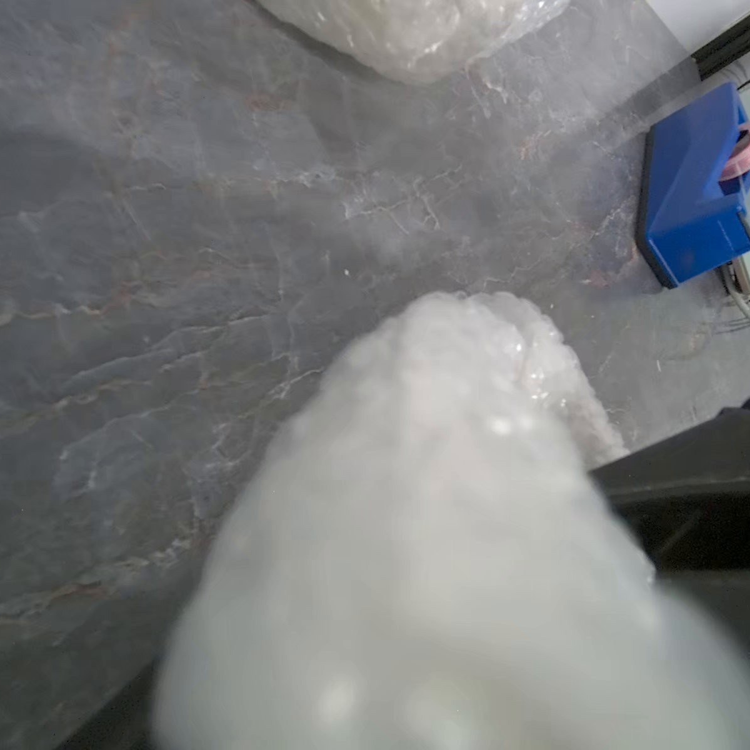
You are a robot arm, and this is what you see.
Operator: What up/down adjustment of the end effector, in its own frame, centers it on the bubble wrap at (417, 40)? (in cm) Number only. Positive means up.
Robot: 11.4
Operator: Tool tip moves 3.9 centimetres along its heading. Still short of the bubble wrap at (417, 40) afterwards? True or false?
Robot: True.
